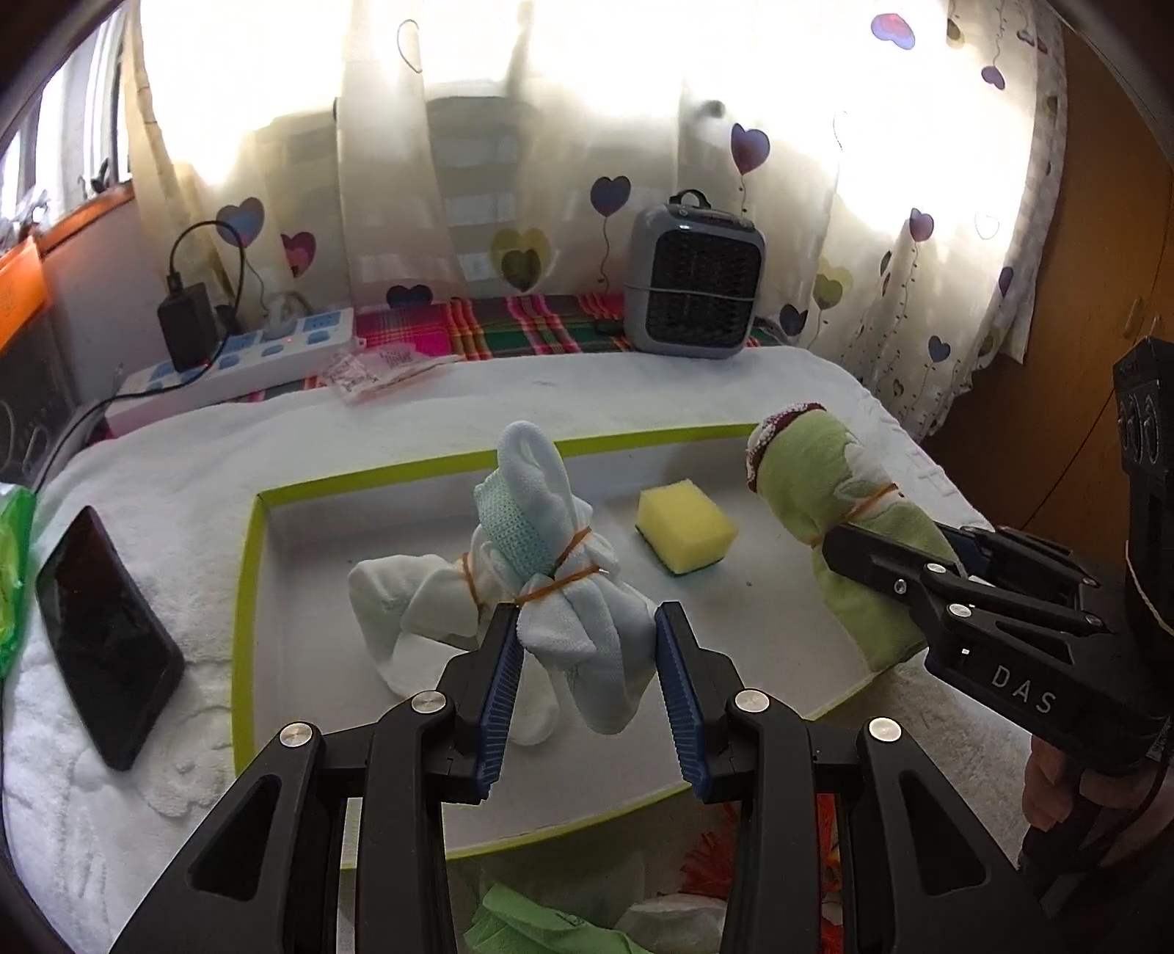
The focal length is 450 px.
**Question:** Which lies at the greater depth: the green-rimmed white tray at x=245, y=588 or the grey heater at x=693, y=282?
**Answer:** The grey heater.

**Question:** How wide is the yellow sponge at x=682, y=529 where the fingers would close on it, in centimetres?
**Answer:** About 4.4 cm.

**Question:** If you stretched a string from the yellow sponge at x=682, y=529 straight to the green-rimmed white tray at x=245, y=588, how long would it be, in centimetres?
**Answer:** About 17.5 cm.

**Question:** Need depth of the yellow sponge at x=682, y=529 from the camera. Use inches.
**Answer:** About 7.2 in.

